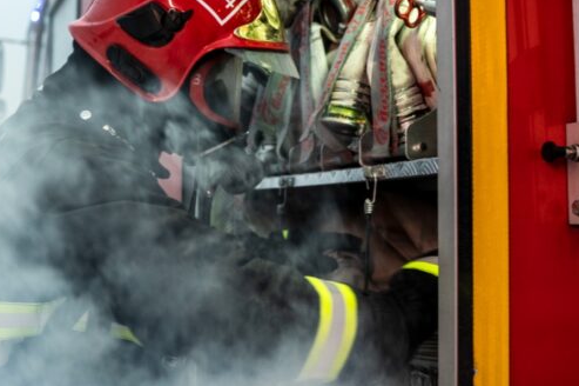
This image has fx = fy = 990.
Quick check: how far is the yellow reflective stripe at (331, 331) from the red fire helmet at (175, 10)? (in cm)
56 centimetres.
Compute the norm of the vector from the compartment shelf at (355, 174) to the point at (115, 53). (in cm)
45 centimetres.
between the red fire helmet and the yellow reflective stripe at (331, 331) which is further from camera
The red fire helmet.
What's the camera's distance to the compartment shelf? (in cm)
166 centimetres.
Is the separation between the point at (356, 305) and the camera under 200 centimetres? Return a boolean.
True
Is the point at (480, 315) at less than 240 centimetres from the camera? Return a boolean.
True
Report the depth value at the point at (115, 53). (in cm)
155 centimetres.
Could you estimate how far the point at (532, 124) is from the camera? (in cm)
115 centimetres.
